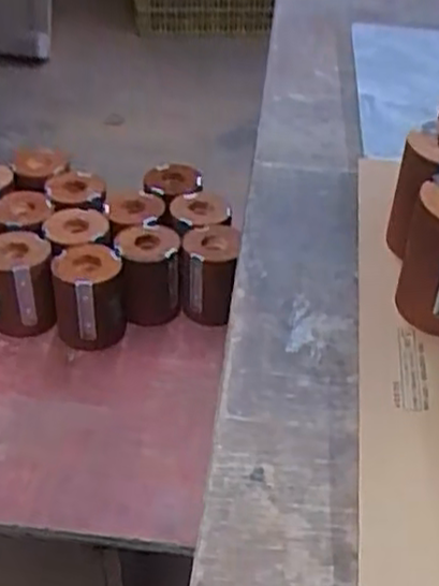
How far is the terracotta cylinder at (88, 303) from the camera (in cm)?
89.5
